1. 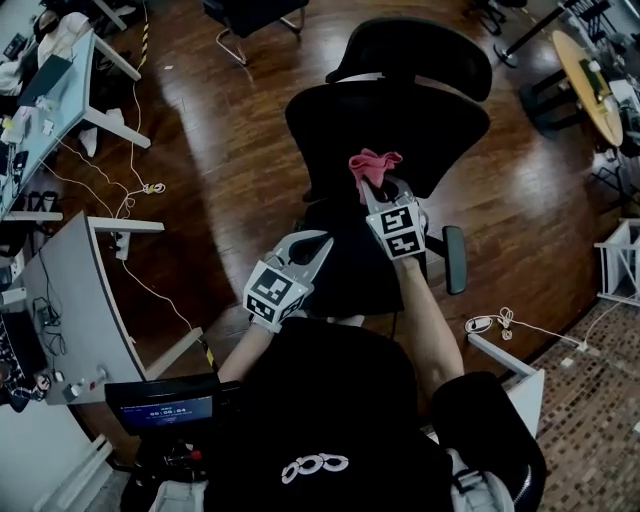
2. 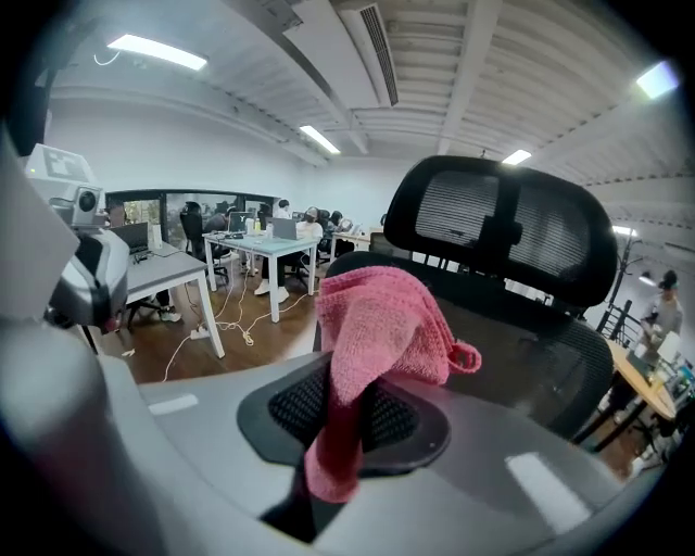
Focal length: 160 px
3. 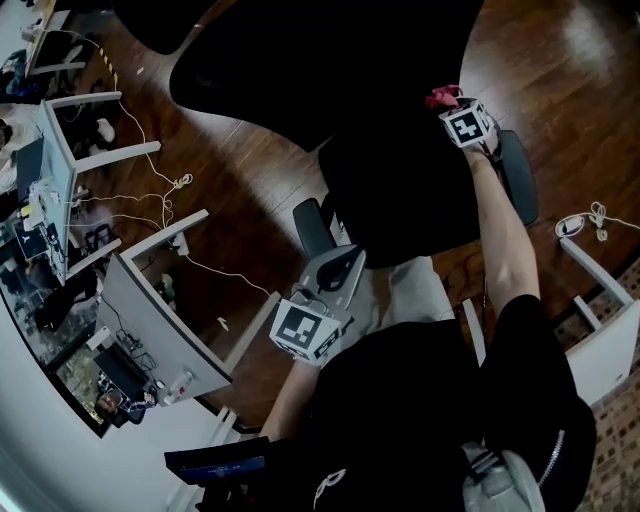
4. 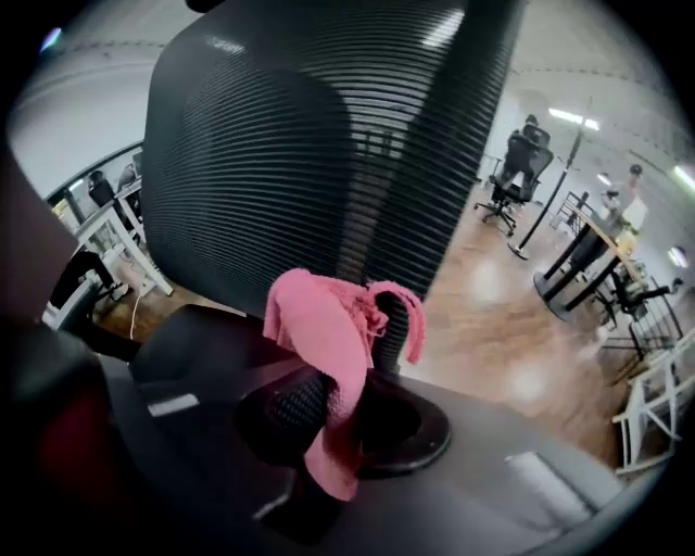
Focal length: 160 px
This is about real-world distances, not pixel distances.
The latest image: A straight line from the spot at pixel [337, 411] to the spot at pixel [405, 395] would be 1.8 inches long.
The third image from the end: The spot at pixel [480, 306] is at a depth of 7.2 inches.
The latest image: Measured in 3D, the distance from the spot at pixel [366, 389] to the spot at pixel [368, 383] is 0.2 inches.
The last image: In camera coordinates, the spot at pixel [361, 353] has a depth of 3.1 inches.
